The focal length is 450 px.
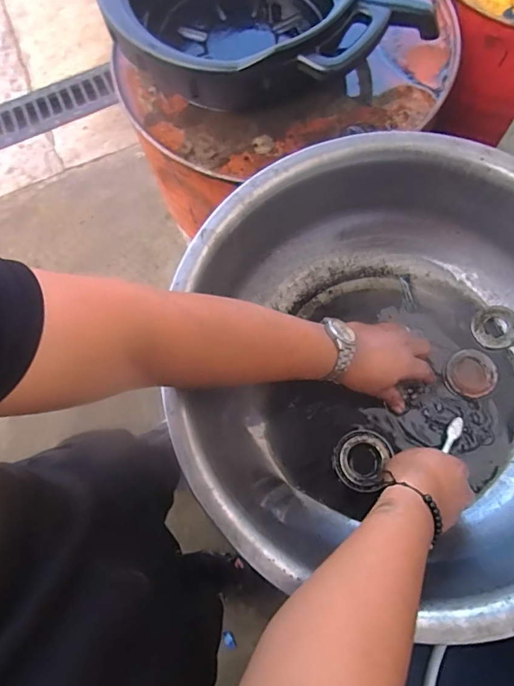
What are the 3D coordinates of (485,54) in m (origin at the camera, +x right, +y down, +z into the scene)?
(0.409, -0.516, 0.780)

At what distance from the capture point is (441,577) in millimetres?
443

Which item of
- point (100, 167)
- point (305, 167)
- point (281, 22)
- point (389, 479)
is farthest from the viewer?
point (100, 167)

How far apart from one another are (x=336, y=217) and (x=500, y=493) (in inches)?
15.42

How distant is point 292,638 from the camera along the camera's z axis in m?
0.31

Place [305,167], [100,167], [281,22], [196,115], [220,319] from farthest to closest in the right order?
[100,167] → [281,22] → [196,115] → [305,167] → [220,319]

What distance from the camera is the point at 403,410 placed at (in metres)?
0.56

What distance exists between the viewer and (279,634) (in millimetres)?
319

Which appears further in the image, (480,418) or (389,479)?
(480,418)

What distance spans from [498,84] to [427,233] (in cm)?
45.8

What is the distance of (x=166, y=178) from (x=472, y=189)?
500 millimetres

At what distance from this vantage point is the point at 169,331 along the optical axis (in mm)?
342

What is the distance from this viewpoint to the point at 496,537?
1.557 feet

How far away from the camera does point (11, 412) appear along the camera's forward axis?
30.1 centimetres

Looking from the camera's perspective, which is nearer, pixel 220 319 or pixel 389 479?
pixel 220 319

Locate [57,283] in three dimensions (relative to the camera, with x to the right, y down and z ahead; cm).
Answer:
(-13.5, -4.1, 30.1)

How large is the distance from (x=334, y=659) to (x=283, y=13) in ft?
3.01

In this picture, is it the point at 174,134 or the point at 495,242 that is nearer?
the point at 495,242

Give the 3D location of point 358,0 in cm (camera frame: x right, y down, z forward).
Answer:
(14.0, -47.2, 60.0)

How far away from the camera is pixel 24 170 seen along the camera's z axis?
170.9 centimetres

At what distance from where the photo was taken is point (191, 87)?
62.6 centimetres

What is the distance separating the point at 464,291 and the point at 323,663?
478mm

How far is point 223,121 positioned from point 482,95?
0.54 meters
